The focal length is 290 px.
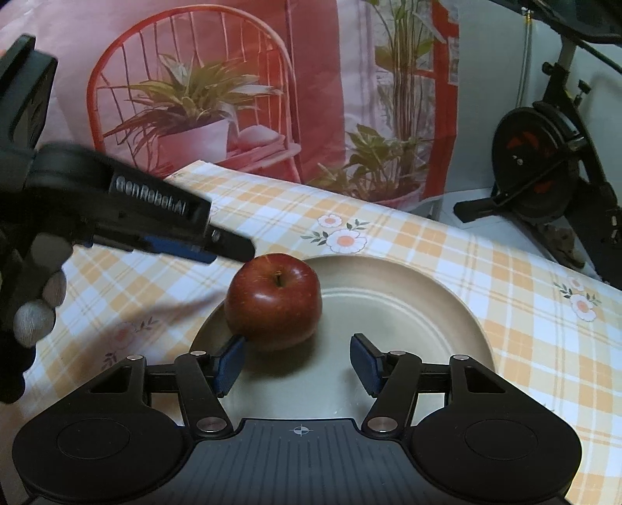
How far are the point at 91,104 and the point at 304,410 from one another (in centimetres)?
57.9

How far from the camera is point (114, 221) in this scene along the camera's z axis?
0.109 meters

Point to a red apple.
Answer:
[274,301]

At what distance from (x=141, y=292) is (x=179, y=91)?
392 millimetres

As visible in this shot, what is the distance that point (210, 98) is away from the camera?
0.457 m

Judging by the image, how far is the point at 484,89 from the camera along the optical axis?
86.9 cm

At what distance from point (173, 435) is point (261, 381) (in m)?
0.139

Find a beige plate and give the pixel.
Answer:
(428, 311)

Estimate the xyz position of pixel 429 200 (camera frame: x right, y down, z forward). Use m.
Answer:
(0.430, -0.233, 0.860)

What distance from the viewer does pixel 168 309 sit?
0.799 feet

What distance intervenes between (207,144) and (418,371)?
55.8 cm

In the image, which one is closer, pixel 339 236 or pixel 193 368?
pixel 193 368

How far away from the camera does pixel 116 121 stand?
16.05 inches

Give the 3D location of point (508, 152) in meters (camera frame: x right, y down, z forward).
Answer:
(0.880, -0.500, 0.901)

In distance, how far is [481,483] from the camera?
34 mm

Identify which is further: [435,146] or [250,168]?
[435,146]

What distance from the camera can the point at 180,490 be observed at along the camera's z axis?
37 millimetres

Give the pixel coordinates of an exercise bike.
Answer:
(544, 163)

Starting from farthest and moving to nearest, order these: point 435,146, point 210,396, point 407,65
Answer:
point 435,146 > point 407,65 > point 210,396

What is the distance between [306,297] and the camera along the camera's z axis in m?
0.145
